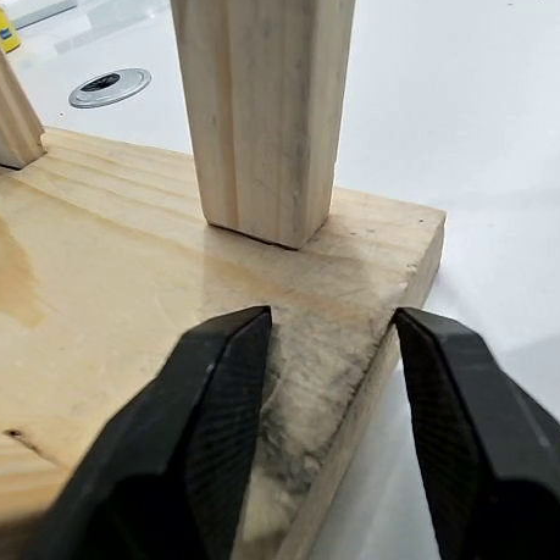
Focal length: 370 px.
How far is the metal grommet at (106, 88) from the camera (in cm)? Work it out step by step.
Physical span ≈ 6.3 cm
Edge pixels: (68, 102), (150, 74)
Span in the image = √((150 − 68)² + (102 − 74)²) = 87 px
Depth = focal length × physical span / span in the image = 370 × 6.3 / 87 = 26.8 cm
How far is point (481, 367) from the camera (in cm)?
6.5
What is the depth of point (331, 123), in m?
0.104
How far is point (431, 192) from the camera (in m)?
0.165
